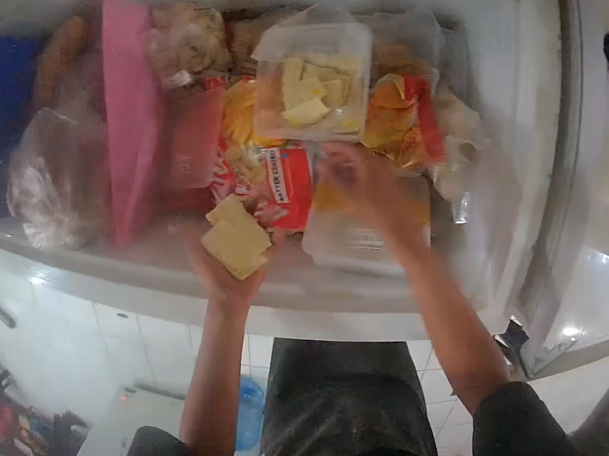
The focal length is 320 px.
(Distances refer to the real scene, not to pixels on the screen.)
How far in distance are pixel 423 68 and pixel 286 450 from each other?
68.9 centimetres

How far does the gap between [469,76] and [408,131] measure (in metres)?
0.19

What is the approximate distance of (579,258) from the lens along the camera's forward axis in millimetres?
365

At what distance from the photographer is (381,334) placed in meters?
0.46

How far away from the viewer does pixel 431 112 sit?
0.46 m

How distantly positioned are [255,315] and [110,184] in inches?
12.86

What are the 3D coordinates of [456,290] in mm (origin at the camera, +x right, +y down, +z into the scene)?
(175, 76, 332)

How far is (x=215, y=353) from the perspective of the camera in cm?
36.9

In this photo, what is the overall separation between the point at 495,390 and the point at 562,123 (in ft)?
1.35

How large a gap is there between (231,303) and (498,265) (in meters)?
0.41

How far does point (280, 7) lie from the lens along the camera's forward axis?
551 millimetres

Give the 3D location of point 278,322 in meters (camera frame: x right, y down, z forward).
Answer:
(-0.042, 0.149, 0.485)

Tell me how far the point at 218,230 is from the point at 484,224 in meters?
0.41

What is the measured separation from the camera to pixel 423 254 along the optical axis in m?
0.34

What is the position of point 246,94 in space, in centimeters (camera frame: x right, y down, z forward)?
(-10.4, -23.2, 51.1)

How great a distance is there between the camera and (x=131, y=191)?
0.51 metres

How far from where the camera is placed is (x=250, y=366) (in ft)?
4.90

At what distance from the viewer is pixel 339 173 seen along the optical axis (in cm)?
36.9
